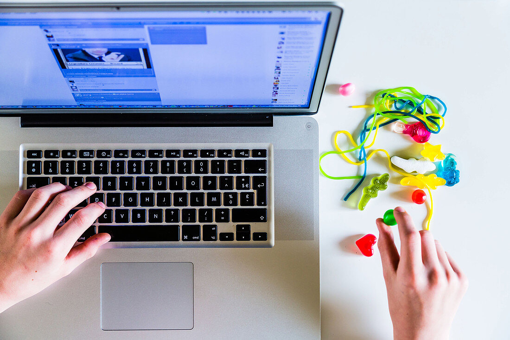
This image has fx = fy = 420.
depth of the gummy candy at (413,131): 48.1 cm
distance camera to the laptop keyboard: 45.6 cm
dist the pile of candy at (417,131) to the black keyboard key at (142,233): 33.1 cm
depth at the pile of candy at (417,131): 47.7 cm
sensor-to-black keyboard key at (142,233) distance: 45.6 cm
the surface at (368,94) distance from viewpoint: 49.3 cm
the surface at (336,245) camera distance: 48.8 cm
